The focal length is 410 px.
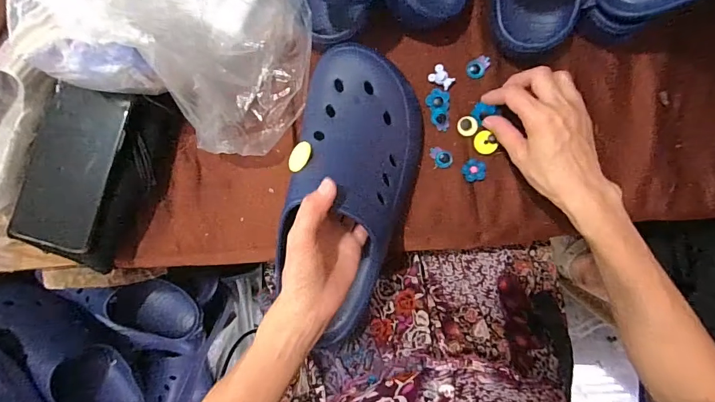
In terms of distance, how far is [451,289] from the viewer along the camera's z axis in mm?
524

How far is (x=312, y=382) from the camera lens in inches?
18.87

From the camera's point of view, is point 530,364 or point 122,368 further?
point 122,368

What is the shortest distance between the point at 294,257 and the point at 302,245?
0.013m

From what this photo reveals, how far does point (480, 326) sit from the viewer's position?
463 millimetres

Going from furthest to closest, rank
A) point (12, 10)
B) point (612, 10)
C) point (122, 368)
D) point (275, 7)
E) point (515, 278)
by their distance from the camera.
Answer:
point (122, 368), point (515, 278), point (275, 7), point (612, 10), point (12, 10)

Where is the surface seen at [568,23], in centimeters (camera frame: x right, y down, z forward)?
(20.5, -17.3, 40.1)

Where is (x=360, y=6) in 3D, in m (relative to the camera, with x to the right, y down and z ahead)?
(0.003, -0.196, 0.416)

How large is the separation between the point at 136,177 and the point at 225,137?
111 mm

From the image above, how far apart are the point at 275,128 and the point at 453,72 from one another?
0.655ft

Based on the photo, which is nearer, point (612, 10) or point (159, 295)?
point (612, 10)

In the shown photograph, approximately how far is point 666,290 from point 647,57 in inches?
9.51

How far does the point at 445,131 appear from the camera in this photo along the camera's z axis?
447 millimetres

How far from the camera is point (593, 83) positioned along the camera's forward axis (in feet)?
1.454

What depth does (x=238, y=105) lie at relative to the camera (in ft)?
1.376

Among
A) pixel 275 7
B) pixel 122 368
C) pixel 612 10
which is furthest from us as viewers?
pixel 122 368

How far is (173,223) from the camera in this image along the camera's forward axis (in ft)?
1.539

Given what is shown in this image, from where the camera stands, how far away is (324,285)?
0.349 meters

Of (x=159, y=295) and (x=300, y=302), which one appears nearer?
(x=300, y=302)

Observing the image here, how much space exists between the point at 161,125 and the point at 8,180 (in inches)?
6.55

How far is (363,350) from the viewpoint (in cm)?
46.8

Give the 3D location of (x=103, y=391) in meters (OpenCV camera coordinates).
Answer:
(-0.407, 0.306, 0.660)

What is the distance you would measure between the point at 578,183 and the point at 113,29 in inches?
15.29
